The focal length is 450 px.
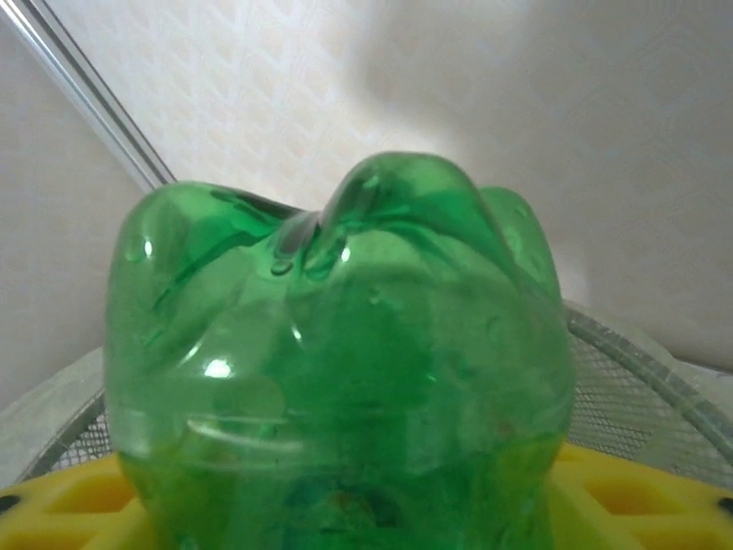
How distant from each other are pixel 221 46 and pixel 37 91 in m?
0.306

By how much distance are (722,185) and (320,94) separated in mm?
300

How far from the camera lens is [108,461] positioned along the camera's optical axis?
0.075 m

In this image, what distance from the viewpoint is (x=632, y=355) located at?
0.134 meters

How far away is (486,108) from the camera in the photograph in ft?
1.038

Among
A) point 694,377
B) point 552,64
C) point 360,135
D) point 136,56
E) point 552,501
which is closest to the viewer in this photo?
point 552,501

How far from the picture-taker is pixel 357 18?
0.311 metres

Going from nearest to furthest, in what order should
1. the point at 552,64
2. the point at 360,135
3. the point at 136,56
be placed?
the point at 552,64 < the point at 360,135 < the point at 136,56

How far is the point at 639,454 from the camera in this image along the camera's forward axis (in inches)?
5.76

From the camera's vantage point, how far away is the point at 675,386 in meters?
0.124

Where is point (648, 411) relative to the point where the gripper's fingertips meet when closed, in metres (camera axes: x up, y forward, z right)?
(-0.004, 0.041, 0.084)

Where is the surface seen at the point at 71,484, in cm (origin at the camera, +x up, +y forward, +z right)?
(-3.1, 6.7, -4.4)

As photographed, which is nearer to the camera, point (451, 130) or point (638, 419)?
point (638, 419)

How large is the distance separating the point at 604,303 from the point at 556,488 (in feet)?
1.299

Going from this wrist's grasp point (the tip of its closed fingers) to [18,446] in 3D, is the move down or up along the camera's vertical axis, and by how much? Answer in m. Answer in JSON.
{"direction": "down", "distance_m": 0.030}

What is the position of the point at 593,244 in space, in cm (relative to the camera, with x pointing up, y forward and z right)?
(2.8, 36.5, 18.5)

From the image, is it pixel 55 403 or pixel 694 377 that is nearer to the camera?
pixel 694 377

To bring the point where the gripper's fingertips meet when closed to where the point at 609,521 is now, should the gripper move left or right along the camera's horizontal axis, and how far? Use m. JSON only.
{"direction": "right", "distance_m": 0.031}

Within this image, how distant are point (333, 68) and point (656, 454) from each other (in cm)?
33.1

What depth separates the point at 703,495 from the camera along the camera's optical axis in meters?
0.064

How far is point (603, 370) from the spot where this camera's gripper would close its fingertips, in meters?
0.092

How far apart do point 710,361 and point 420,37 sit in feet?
1.213

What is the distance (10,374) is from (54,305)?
0.326ft

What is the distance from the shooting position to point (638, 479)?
0.228 feet

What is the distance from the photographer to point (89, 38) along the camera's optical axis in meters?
0.506

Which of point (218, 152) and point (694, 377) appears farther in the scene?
point (218, 152)

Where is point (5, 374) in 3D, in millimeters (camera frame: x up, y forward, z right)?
(-123, 574, -464)
